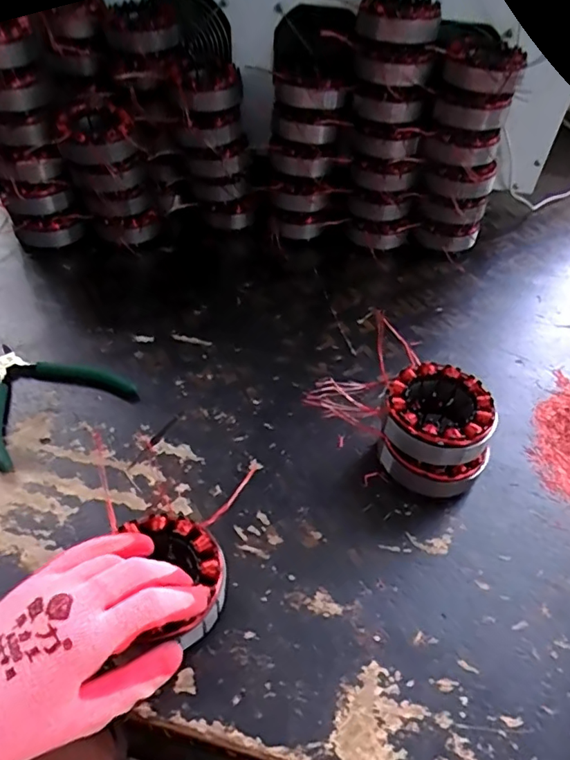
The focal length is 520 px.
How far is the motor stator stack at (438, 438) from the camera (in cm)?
43.9
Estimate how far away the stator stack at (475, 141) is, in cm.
62.6
